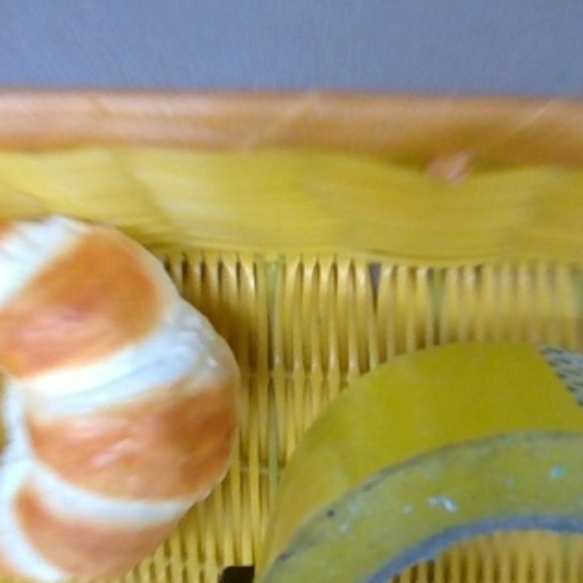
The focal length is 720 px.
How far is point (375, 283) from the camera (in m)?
0.204
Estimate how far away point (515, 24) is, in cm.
18.6
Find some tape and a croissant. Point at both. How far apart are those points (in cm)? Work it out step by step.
Tape: at (574, 489), depth ≈ 10.9 cm
Croissant: at (93, 397), depth ≈ 16.2 cm
Offset in the image plane ≈ 9.3 cm
Depth offset = 16.2 - 10.9 = 5.3 cm
Straight-line distance = √(offset in the image plane² + depth offset²) = √(9.3² + 5.3²) = 10.7 cm
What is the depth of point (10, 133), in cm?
13.7
